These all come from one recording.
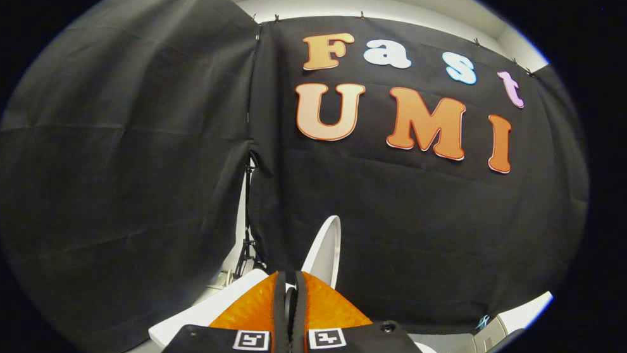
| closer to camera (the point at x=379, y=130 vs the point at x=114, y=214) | point at x=114, y=214 |
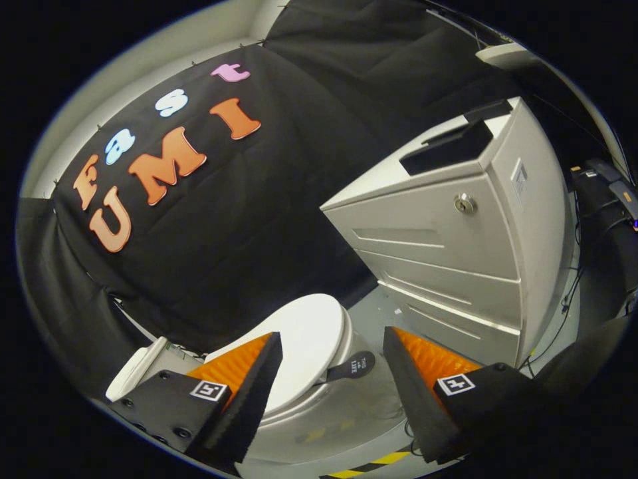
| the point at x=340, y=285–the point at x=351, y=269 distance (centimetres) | 14.3 |
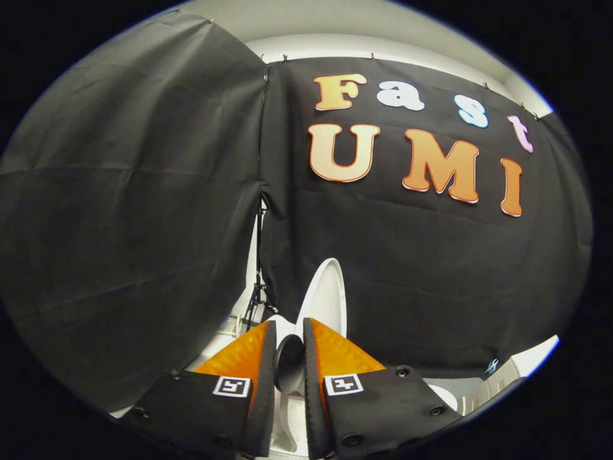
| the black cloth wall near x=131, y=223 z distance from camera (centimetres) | 45.7 |
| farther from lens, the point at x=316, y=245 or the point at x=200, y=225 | point at x=316, y=245 |
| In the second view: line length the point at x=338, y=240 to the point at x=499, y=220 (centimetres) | 110.7 |
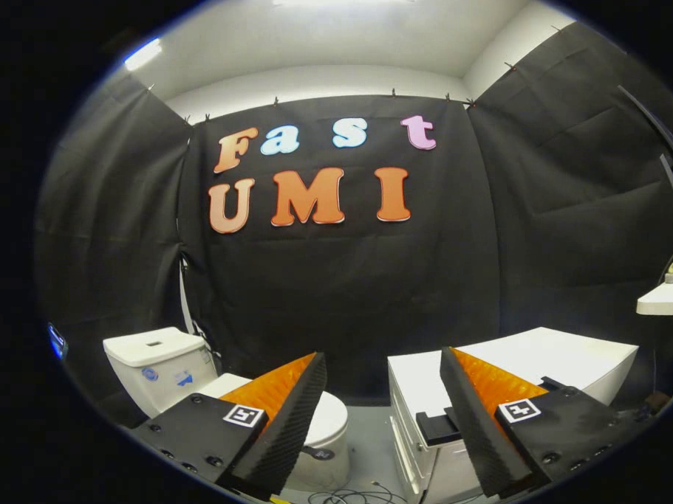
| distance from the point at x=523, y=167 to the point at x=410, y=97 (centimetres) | 92.5 |
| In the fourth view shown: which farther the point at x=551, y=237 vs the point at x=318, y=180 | point at x=318, y=180 |
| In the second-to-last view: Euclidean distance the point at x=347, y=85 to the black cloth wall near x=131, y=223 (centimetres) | 128.2 |
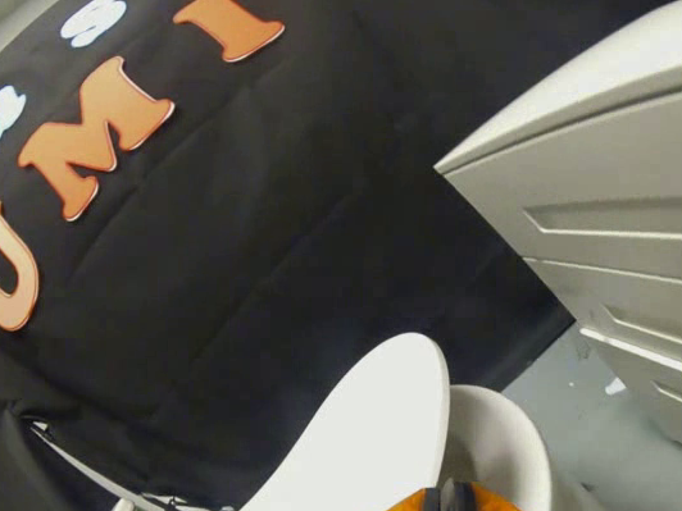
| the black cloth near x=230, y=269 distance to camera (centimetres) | 102.8 |
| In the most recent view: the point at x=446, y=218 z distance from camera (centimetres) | 103.9 |
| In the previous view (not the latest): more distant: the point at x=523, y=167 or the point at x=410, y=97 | point at x=410, y=97 |
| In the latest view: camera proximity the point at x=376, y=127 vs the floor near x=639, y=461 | floor near x=639, y=461 |
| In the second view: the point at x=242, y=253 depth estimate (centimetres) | 112.4 |
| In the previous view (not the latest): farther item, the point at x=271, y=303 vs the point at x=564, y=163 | point at x=271, y=303 |
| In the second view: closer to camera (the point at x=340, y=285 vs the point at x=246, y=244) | point at x=246, y=244 |
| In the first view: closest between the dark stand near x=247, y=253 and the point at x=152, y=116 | point at x=152, y=116 |
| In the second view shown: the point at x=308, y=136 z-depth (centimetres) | 100.4 |
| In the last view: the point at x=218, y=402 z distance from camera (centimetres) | 114.0 |
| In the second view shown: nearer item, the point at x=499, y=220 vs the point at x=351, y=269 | point at x=499, y=220 |
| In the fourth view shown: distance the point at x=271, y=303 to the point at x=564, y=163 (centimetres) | 169.8 |
